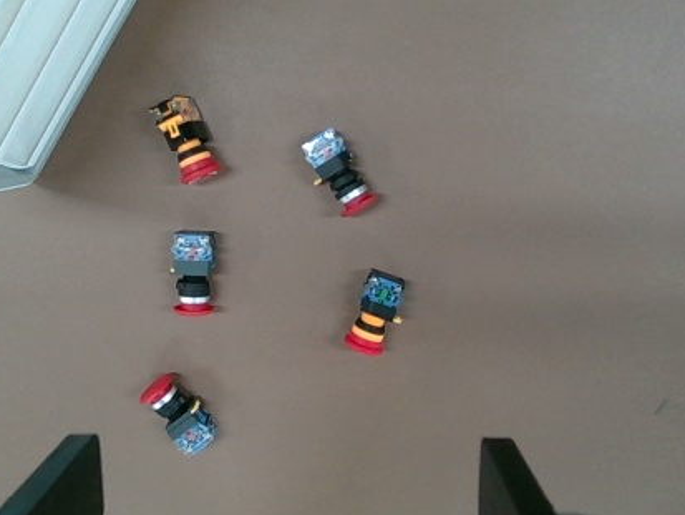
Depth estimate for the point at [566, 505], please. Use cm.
66.9
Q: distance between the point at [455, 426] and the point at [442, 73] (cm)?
34.2
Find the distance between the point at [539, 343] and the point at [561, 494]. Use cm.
16.3
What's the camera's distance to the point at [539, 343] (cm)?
63.2
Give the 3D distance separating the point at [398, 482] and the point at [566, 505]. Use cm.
17.4
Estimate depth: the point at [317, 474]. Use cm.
66.2
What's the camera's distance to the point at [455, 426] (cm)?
65.0
